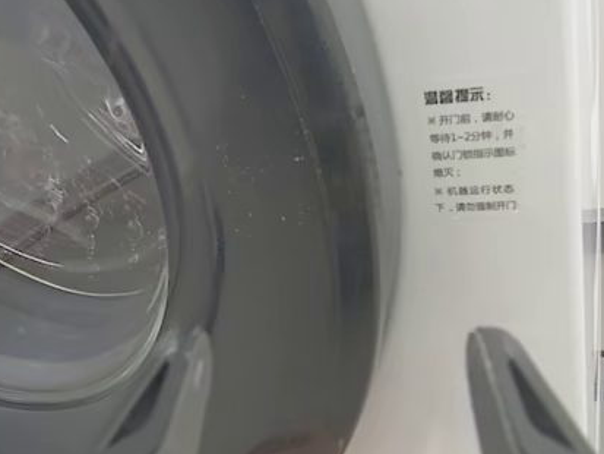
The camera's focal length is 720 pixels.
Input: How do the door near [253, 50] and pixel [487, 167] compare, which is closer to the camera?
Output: door near [253, 50]
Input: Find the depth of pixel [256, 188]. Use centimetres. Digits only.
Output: 22.4
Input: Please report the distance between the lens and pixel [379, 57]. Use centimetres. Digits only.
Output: 22.7
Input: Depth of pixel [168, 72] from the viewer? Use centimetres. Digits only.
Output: 21.9
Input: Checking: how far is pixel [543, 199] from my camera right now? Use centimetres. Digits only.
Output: 23.3
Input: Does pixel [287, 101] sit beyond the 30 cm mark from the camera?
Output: No.
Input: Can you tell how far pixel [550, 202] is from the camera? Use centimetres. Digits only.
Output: 23.3
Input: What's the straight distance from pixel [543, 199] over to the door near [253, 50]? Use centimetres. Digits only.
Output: 10.4
